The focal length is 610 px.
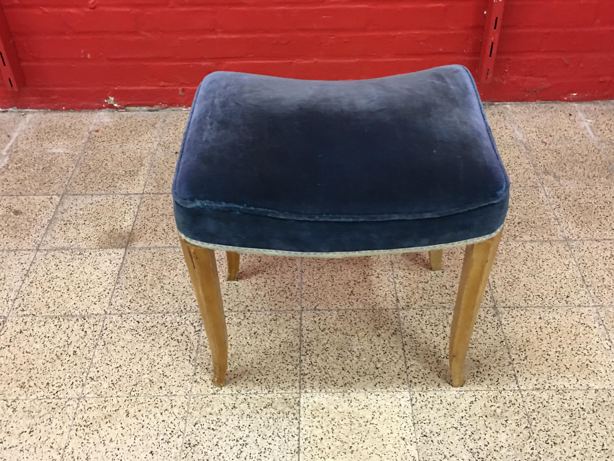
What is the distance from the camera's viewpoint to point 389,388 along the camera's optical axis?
128 cm

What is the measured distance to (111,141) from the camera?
2.06 m

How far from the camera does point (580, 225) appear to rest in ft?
5.48

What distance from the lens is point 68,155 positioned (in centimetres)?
200

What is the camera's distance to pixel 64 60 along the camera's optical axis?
2104 millimetres

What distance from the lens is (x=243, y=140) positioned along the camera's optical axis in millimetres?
1049

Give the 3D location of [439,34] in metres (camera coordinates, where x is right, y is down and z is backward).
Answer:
(0.45, -0.66, -2.04)

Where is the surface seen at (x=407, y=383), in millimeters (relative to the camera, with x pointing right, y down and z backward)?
(213, 324, -1289)

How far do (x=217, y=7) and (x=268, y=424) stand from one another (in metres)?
1.37

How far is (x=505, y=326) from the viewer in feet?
4.60

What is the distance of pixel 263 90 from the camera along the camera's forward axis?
1.19m

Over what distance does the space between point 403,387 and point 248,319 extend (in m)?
0.40

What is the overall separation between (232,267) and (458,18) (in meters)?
1.16

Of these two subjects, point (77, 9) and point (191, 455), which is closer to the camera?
point (191, 455)

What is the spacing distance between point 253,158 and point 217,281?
264mm

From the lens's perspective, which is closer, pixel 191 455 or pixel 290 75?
pixel 191 455

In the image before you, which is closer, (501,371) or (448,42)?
(501,371)

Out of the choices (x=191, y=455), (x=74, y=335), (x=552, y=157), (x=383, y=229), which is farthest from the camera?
(x=552, y=157)

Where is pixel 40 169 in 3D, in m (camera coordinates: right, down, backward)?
(-0.85, -0.20, -1.94)

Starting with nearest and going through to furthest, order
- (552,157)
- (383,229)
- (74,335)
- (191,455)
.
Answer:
(383,229) → (191,455) → (74,335) → (552,157)

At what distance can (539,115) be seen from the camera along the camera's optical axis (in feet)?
6.98

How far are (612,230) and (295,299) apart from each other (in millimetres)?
899

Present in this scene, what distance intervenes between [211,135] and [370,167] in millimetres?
287
